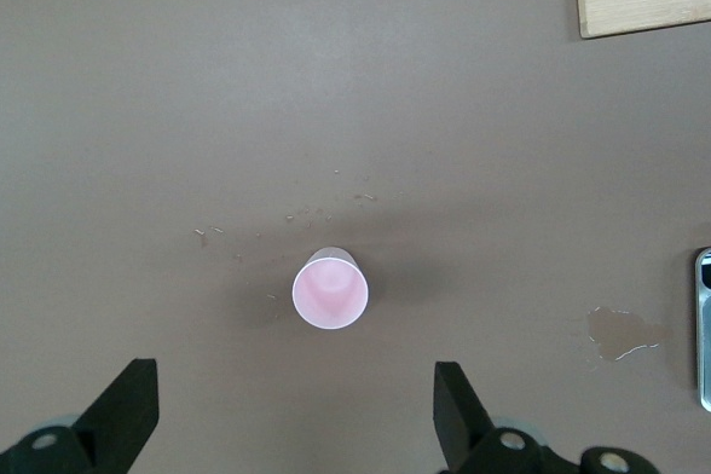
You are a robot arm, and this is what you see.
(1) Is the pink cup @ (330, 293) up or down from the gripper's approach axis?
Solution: Down
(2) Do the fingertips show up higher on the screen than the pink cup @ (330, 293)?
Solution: No
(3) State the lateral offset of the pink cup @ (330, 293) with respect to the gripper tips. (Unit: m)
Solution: Right 0.013 m
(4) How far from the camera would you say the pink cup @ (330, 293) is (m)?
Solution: 0.549 m
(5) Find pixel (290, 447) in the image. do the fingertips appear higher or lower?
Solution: Higher
